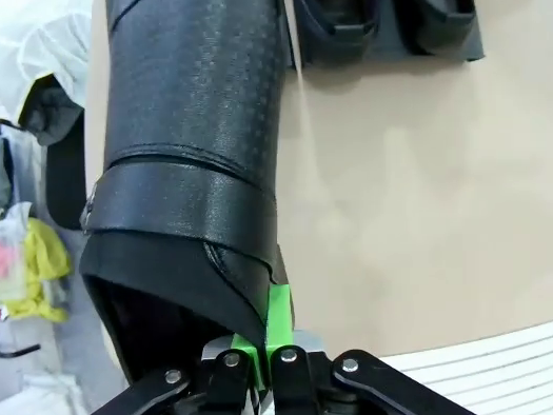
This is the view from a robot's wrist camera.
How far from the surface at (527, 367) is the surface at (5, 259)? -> approximately 171.4 cm
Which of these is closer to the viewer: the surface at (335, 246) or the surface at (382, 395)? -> the surface at (382, 395)
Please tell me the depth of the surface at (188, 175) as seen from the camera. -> approximately 11.0 cm
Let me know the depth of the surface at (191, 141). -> approximately 11.2 cm
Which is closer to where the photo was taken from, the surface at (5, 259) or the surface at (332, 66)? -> the surface at (332, 66)
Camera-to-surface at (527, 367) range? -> approximately 52.8 cm
